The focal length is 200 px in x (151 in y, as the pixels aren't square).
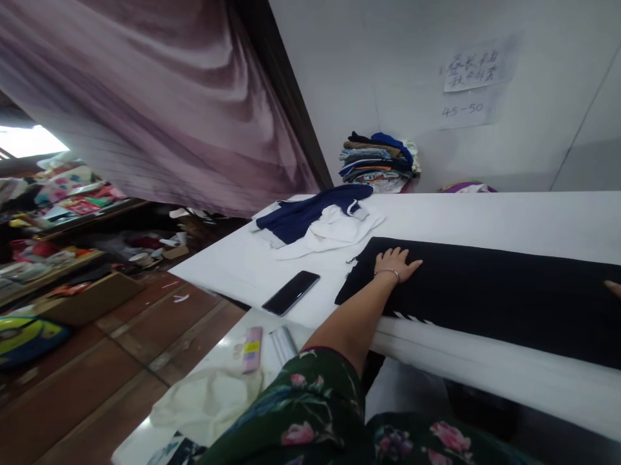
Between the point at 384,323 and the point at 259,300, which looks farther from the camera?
the point at 259,300

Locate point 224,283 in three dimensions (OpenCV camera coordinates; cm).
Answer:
(-26.1, 21.2, 70.4)

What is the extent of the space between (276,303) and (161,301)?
205.6cm

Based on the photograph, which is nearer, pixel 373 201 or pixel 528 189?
pixel 373 201

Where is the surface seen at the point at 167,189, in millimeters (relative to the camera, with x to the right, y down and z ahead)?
(-680, -278, 1161)

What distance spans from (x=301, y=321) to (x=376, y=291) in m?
0.214

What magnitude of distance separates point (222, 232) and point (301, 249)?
76.15 inches

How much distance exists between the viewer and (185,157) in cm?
127.9

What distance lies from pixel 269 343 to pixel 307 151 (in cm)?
206.9

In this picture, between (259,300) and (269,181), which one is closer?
(259,300)

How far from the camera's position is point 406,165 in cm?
109.1

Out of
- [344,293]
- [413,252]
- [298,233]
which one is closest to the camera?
[344,293]

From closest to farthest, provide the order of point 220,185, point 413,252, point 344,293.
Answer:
1. point 344,293
2. point 413,252
3. point 220,185

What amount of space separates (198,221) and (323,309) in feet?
7.457

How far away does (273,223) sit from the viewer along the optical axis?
919 millimetres

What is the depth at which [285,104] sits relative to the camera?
1757 mm

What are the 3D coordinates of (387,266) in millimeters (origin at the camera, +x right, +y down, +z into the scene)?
(191, 112, 476)

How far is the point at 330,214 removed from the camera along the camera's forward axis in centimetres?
76.6

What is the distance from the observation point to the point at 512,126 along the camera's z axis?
0.855 metres

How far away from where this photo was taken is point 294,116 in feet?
6.062

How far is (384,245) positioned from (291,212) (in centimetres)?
48.0

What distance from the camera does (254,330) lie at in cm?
74.3

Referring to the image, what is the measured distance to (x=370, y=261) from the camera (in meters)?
0.540
